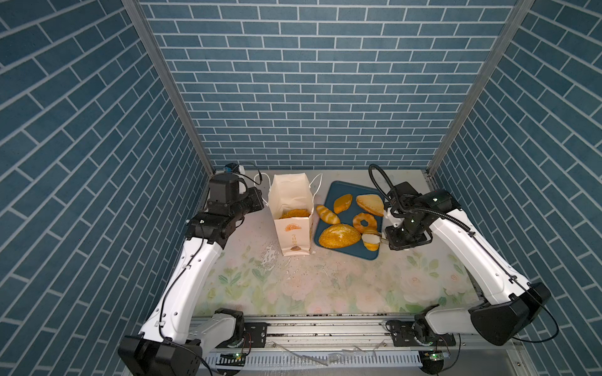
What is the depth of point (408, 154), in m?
1.201
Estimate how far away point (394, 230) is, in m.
0.660
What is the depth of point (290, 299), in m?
0.830
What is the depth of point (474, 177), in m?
0.947
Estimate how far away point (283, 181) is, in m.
0.883
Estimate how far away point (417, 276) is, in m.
0.885
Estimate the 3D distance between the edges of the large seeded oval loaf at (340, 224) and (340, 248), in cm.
9.6
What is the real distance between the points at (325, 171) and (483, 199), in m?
0.705
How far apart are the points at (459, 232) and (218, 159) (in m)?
1.144
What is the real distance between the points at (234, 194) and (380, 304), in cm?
63.9
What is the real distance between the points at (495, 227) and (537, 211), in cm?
16.9
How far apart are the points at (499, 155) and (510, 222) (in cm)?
23.9
